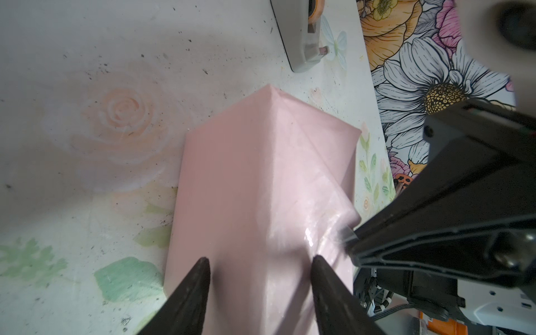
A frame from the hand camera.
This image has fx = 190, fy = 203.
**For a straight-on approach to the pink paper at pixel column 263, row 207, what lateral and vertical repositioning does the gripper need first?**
Right: 0.1 inches; up: 1.4 inches

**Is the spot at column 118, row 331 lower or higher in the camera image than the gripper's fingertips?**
Lower

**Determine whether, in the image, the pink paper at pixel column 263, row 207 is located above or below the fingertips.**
Above

